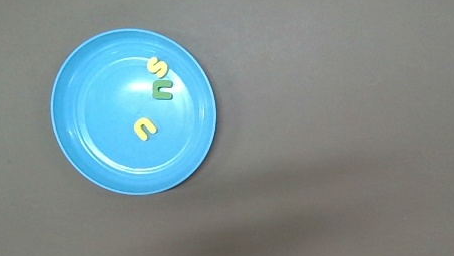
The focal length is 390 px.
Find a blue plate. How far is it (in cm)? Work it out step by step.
Position in the image: (134, 104)
Edge pixels: (133, 29), (133, 194)
Size in the image = 194 − 29 = 165 px
Real size ≈ 19.9 cm
Distance = focal length × real size ÷ size in the image = 390 × 19.9 ÷ 165 = 47.0 cm
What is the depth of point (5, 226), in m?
0.512
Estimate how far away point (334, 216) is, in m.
0.523
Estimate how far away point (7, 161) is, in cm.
49.6
